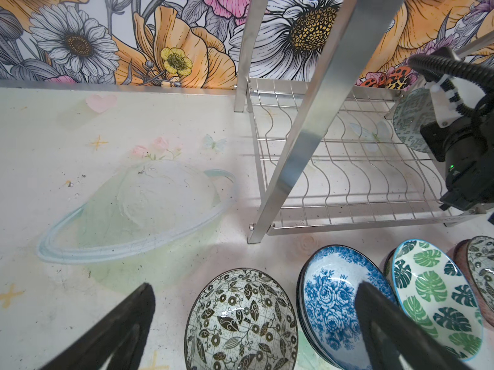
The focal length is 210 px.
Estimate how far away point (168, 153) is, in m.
0.37
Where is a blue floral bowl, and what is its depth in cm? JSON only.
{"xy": [337, 269], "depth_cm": 28.1}
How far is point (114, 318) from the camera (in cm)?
7.1
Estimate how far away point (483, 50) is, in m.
0.53
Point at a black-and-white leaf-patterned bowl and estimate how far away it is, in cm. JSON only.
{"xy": [242, 334], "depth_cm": 25.8}
